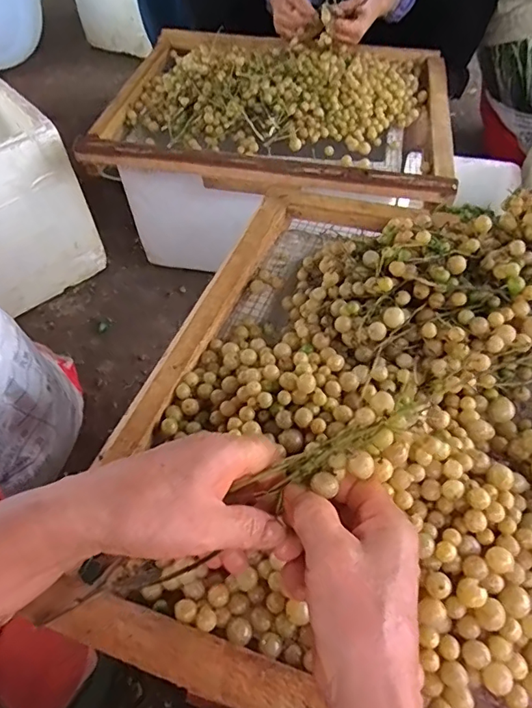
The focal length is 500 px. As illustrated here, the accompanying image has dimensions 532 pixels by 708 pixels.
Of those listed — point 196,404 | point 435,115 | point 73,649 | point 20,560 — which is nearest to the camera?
point 20,560

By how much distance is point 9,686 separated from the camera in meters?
0.475

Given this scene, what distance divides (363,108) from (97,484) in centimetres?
87.1

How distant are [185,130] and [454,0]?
0.738 m

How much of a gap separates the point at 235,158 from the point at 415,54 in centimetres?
55.9

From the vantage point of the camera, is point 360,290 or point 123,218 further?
point 123,218

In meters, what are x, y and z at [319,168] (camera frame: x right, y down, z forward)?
(0.081, -0.284, 0.769)

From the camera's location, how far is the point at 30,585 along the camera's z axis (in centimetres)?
24.8

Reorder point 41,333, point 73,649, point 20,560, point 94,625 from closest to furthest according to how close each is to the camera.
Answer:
point 20,560 → point 94,625 → point 73,649 → point 41,333

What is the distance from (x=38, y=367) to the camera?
56.7 cm

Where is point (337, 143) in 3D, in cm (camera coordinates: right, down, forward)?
(12.5, -37.1, 88.4)

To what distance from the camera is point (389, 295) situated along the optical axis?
44.6 cm

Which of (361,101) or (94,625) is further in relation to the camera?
(361,101)

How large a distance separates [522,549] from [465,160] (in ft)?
3.055

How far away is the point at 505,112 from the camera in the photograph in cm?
114.8

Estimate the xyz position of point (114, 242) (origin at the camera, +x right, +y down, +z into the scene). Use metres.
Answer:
(-0.318, -0.235, 1.058)

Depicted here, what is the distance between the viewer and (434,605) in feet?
1.001

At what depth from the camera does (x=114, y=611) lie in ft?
1.040

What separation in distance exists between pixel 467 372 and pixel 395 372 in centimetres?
5.8

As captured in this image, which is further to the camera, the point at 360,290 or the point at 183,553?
the point at 360,290

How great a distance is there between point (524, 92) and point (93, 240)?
37.92 inches

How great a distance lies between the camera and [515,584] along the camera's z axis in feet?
1.039

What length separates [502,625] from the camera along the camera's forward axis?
0.304 metres
